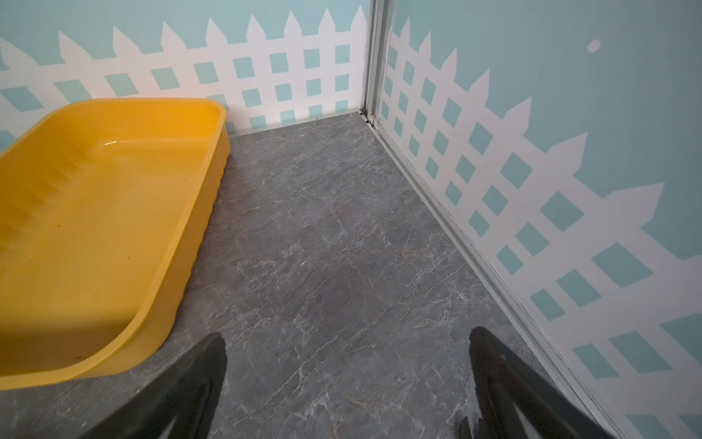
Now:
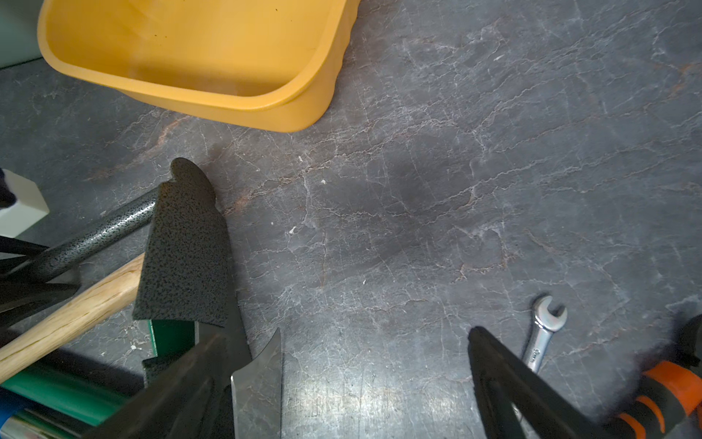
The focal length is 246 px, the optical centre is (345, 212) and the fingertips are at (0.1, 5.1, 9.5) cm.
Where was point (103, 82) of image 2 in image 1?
out of view
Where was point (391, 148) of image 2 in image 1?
[230, 354]
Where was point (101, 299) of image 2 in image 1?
out of view
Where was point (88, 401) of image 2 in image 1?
out of view
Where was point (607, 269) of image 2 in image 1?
[404, 405]
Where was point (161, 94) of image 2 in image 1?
out of view
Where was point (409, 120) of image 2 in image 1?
[245, 324]
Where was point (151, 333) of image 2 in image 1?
out of view
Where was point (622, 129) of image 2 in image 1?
[383, 294]
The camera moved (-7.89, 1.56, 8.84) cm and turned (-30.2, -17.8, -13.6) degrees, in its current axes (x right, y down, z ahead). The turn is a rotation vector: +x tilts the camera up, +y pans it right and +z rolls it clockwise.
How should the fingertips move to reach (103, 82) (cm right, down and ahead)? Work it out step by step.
Match in image 1: out of view, so can't triangulate
Depth by eye ≈ 17.3 cm
Right of the camera ≈ -17.0 cm
Down from the camera ≈ -8.5 cm
From the fingertips = (right, down, depth) - fingertips = (-17.0, -8.5, 17.3) - (0.1, 5.1, 9.5) = (-17.1, -13.6, 7.8) cm
Between the fingers? no
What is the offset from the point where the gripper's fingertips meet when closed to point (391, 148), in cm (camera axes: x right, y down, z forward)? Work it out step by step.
Match in image 1: (230, 354)
Lens distortion: small
Corrected for the turn = (230, 354) rotated by (30.2, 17.8, 13.6) degrees = (312, 190)
Shift in x = 312 - 391 = -79 px
Pixels from centre = 312 - 345 = -33 px
Depth = (focal length * move right - pixels from centre * move ahead) / shift = (246 * (-7.89) - (-33) * 8.84) / (-79) = (-1940.94 - (-291.72)) / (-79) = -1649.22 / (-79) = 20.9 cm
Right of the camera ≈ 3.9 cm
Down from the camera ≈ -5.1 cm
From the fingertips = (right, down, depth) - fingertips = (3.9, -5.1, 20.9) - (0.1, 5.1, 9.5) = (3.8, -10.2, 11.4) cm
Between the fingers? no
